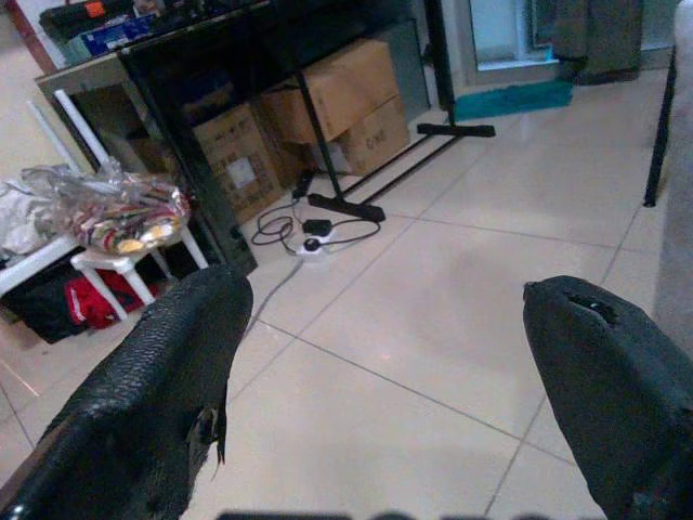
1. Seen from the camera, which is farther off, the spot at pixel x=665, y=346 or the spot at pixel x=82, y=257?
Options: the spot at pixel x=82, y=257 | the spot at pixel x=665, y=346
the spot at pixel x=82, y=257
2. Seen from the camera, which is farther off, the spot at pixel x=628, y=379 or the spot at pixel x=593, y=261?
Options: the spot at pixel x=628, y=379 | the spot at pixel x=593, y=261
the spot at pixel x=593, y=261
3. Seen from the camera, which is farther off, the spot at pixel x=349, y=283 or the spot at pixel x=291, y=223?
Options: the spot at pixel x=349, y=283 | the spot at pixel x=291, y=223
the spot at pixel x=291, y=223
4. Find the depth of the spot at pixel x=519, y=463.
Options: 720mm | 207mm | 386mm | 1343mm
720mm
